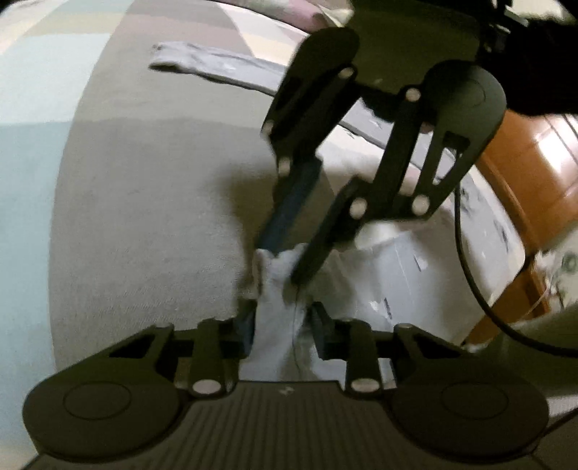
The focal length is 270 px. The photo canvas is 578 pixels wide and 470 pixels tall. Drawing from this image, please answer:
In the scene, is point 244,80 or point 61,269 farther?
point 244,80

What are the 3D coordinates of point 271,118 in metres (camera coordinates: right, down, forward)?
(-0.010, -0.076, 0.150)

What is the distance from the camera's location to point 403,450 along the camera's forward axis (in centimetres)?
3.8

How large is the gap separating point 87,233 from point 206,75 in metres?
0.265

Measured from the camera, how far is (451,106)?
95mm

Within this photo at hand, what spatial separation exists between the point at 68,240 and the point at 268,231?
132 millimetres

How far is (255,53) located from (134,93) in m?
0.295

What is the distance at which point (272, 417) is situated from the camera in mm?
52

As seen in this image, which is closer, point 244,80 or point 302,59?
point 302,59

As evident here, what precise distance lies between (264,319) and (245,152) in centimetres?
16.4

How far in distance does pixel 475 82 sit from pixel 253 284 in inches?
7.10

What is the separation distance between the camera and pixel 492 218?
67.5 centimetres

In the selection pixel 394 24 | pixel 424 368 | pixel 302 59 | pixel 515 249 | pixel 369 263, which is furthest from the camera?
pixel 515 249

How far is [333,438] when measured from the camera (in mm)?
44

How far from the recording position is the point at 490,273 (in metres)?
0.442

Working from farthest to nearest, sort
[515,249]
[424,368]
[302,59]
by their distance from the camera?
[515,249]
[302,59]
[424,368]

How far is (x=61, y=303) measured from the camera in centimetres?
11.1

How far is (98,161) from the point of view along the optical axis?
164mm

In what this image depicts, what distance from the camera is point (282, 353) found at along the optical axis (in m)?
0.156

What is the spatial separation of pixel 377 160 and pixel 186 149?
298 millimetres

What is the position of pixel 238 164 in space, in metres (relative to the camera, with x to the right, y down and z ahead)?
(-0.045, -0.073, 0.234)

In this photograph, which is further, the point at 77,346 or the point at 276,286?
the point at 276,286

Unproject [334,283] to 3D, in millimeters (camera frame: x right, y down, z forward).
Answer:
(37, 31, 213)
